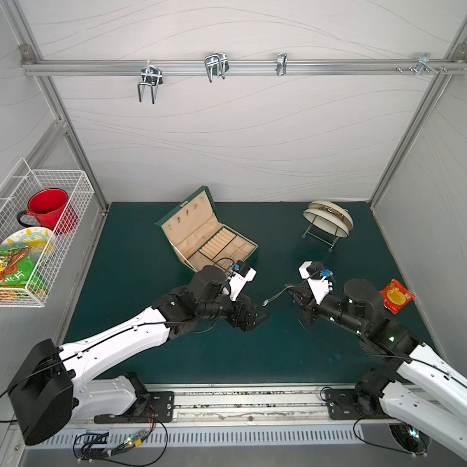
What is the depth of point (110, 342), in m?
0.474
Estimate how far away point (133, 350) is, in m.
0.502
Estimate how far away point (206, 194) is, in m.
1.028
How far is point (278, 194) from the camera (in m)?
1.244
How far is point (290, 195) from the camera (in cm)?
125.2
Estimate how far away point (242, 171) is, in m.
1.156
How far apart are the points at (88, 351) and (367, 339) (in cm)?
51.2
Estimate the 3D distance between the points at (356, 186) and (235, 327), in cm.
87.9
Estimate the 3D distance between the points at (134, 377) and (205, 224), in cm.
54.0
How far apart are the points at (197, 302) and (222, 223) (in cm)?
53.0
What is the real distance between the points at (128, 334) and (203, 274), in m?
0.179
